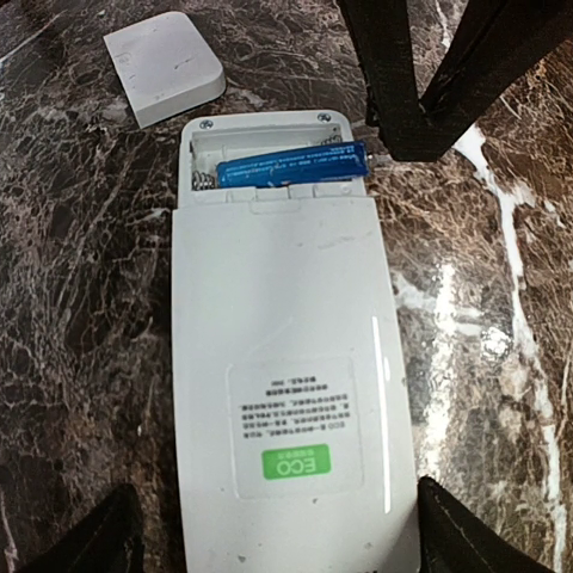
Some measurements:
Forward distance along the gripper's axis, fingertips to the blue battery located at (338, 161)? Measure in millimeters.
It's 45 millimeters.
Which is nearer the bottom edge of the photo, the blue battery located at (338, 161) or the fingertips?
The fingertips are closer to the bottom edge than the blue battery located at (338, 161).
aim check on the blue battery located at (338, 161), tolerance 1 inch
No
